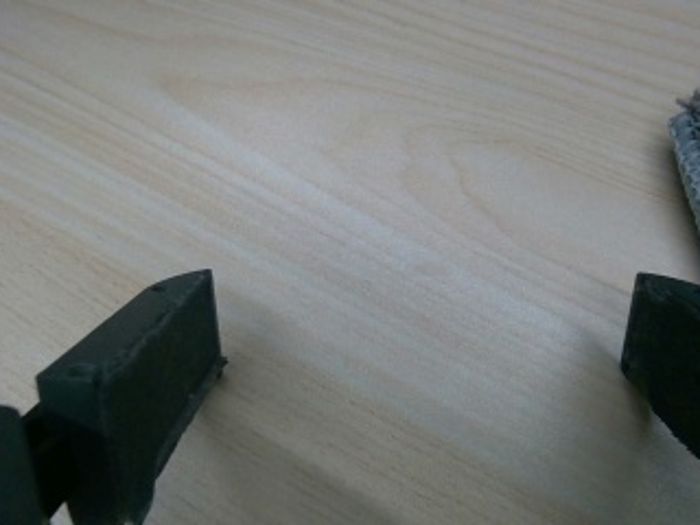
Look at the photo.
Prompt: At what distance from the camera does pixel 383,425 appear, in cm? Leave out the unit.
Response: 9.5

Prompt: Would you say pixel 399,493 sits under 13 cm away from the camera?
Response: Yes

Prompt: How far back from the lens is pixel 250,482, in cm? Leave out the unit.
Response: 9.2

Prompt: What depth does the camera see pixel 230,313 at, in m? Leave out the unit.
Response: 0.109

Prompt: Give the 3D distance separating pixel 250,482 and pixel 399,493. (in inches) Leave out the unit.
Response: 1.1

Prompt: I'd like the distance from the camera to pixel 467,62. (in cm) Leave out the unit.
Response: 14.4

